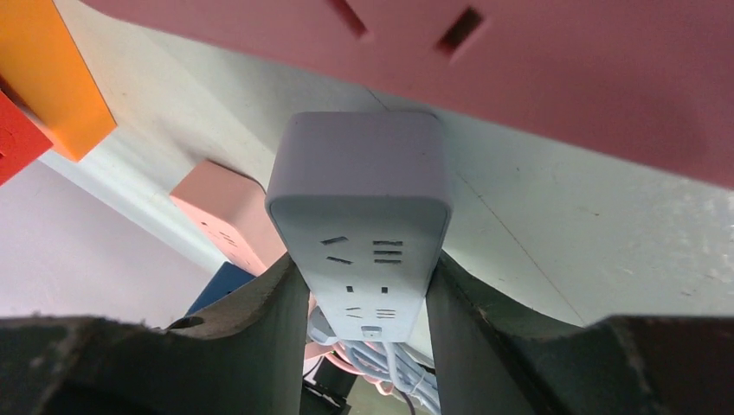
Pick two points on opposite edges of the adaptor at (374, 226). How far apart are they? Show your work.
Real size ≈ 4.1 cm
Opposite edges: (276, 226), (447, 226)
Size in pixels = 447 − 276 = 171 px
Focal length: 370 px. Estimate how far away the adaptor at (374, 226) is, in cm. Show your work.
Depth = focal length × real size ÷ size in pixels = 370 × 4.1 ÷ 171 = 8.9 cm
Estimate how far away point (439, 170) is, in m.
0.08
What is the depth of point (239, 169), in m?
0.19
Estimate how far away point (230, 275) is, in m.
0.27
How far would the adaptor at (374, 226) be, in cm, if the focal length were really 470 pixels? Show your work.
Depth = focal length × real size ÷ size in pixels = 470 × 4.1 ÷ 171 = 11.3 cm
